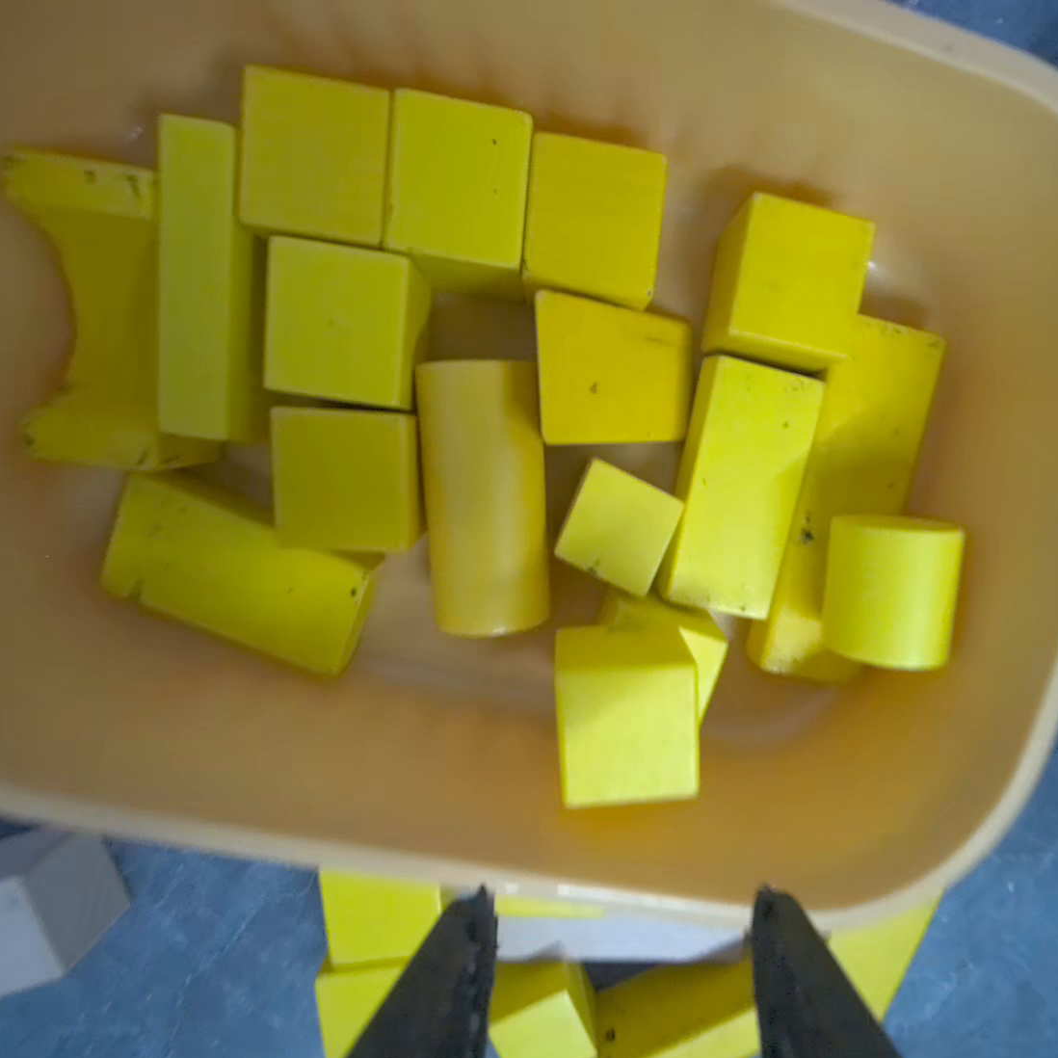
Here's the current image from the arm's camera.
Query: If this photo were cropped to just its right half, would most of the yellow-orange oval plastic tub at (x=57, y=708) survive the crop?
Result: no
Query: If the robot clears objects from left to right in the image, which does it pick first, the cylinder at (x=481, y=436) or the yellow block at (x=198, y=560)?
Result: the yellow block
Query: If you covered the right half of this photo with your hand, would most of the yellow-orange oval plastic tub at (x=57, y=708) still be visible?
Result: yes
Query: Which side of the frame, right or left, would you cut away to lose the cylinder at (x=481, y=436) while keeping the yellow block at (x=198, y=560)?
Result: right
